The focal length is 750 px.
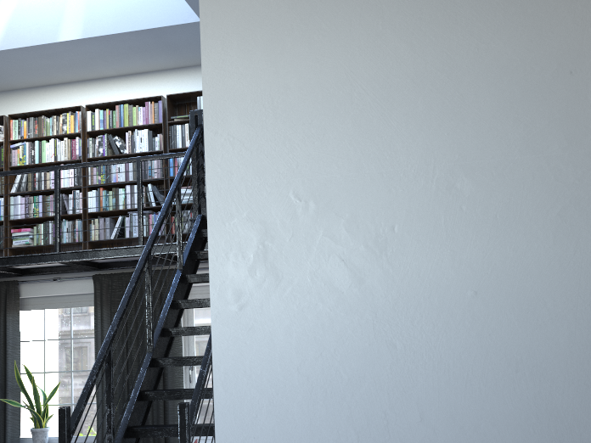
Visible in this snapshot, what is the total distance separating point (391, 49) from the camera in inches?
109

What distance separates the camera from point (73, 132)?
785 centimetres

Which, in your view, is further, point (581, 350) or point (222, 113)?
point (222, 113)

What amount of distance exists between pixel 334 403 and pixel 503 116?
3.83ft

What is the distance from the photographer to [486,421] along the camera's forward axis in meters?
2.52

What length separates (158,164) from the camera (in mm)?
7614

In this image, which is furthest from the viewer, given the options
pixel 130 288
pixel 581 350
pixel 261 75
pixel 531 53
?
pixel 130 288

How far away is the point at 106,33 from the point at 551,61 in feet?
17.4

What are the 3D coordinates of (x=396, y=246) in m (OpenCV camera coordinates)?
(0.36, 0.09, 2.66)

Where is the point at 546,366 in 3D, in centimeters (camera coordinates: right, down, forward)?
(83, 48, 251)

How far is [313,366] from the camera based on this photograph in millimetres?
2663

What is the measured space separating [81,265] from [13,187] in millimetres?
1288

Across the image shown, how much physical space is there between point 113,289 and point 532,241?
579 cm

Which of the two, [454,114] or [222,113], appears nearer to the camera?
[454,114]

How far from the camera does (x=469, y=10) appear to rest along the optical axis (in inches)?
108

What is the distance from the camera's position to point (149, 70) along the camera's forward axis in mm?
8038

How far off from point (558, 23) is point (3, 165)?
6.63m

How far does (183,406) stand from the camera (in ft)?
10.5

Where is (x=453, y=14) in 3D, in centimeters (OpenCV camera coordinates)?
(57, -75, 274)

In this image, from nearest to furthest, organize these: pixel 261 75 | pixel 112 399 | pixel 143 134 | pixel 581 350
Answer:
pixel 581 350 < pixel 261 75 < pixel 112 399 < pixel 143 134

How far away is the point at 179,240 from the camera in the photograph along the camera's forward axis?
496cm

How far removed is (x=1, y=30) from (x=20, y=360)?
3365 mm

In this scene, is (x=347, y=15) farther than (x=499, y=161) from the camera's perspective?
Yes
